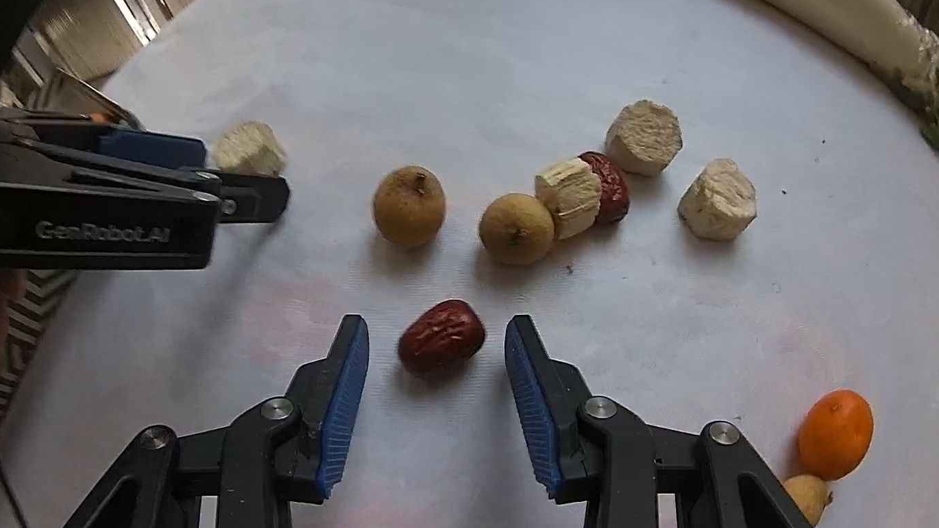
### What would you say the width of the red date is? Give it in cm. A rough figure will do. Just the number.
2

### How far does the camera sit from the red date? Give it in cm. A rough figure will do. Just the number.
12

